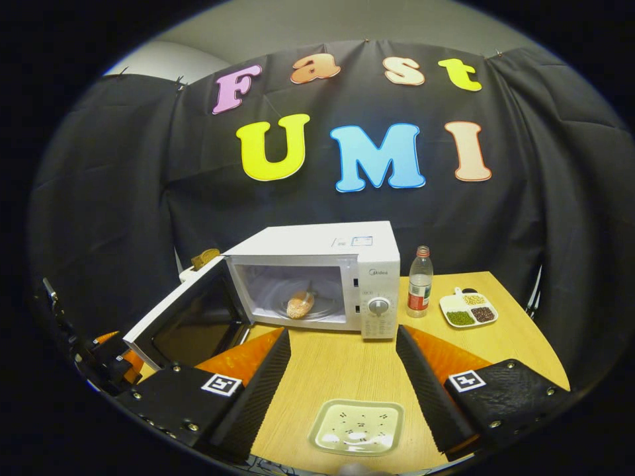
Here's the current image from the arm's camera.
Q: The white microwave seen at (319, 246) — depth? Roughly is fine.
A: 47 cm
Q: Please determine how far apart the point at (373, 245) and the bottle seen at (419, 284) are. Roughly is fine.
A: 18 cm
Q: Between the point at (183, 258) and the bottle seen at (419, 284), which is nearer the lens?
A: the bottle seen at (419, 284)
Q: i need the depth for the point at (421, 170)
Roughly is fine.
A: 70 cm
Q: How far is the point at (183, 258) to the white microwave seen at (319, 246)? Roughly is fine.
A: 84 cm
